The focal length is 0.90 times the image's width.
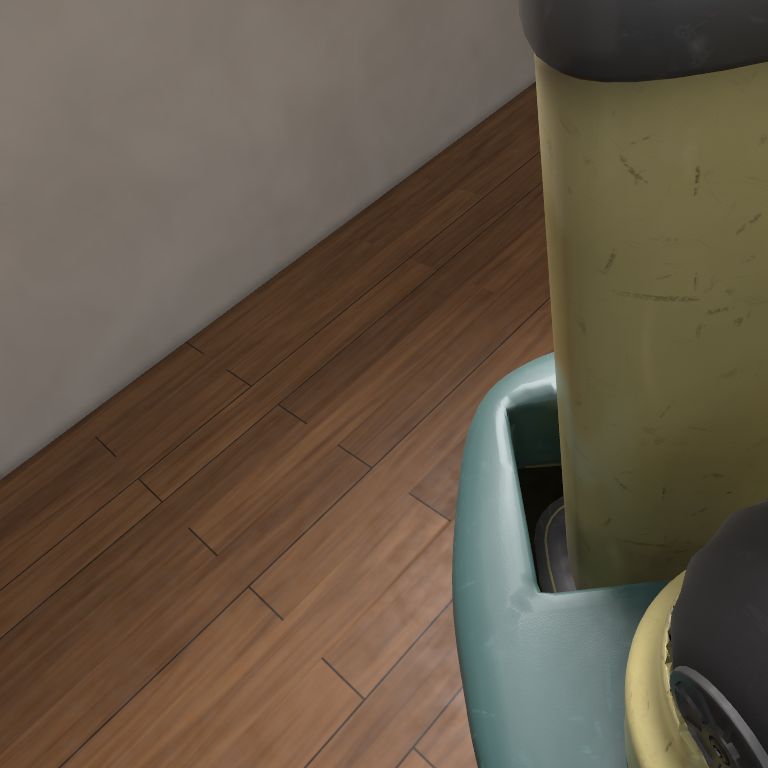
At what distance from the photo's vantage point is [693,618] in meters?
0.216

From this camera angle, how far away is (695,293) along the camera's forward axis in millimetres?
250

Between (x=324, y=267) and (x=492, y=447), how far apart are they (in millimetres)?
2029

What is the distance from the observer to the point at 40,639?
5.310 feet

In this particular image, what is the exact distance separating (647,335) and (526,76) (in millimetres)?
3044

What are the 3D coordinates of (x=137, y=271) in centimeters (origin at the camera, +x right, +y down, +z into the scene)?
(-72.9, -33.3, 207.0)

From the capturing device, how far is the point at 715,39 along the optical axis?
0.608 feet

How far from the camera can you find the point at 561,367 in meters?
0.328

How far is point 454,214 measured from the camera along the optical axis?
2.459m

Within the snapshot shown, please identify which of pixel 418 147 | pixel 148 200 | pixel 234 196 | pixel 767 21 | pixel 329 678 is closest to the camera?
pixel 767 21

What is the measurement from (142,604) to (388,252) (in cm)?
135.6

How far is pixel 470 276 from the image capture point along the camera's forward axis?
7.212 ft

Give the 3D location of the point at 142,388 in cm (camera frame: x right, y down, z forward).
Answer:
(-75.0, 1.4, 217.2)

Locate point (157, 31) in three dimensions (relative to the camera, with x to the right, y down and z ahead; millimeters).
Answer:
(-595, -926, 1838)

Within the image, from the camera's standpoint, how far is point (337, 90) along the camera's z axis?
2.318 meters

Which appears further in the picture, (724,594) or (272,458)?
(272,458)

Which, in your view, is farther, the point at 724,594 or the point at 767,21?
the point at 724,594

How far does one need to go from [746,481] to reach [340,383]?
1.688 meters

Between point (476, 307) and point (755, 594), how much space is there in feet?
6.301

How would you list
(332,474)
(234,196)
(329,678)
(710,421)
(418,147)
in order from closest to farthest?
(710,421) → (329,678) → (332,474) → (234,196) → (418,147)

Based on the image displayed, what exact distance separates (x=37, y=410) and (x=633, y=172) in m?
2.104

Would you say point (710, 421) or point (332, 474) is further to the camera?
point (332, 474)

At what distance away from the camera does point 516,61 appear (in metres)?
2.894
